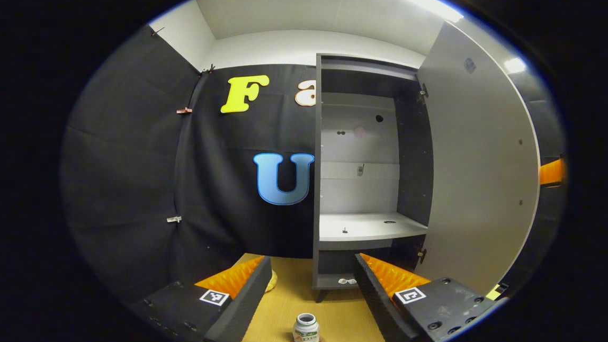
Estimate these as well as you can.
Which one is farther, camera-wise: the surface at (310,304) or the surface at (178,221)?

The surface at (178,221).

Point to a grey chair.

I can't spot any grey chair.

Where in the image can you see a cabinet?

(364,234)

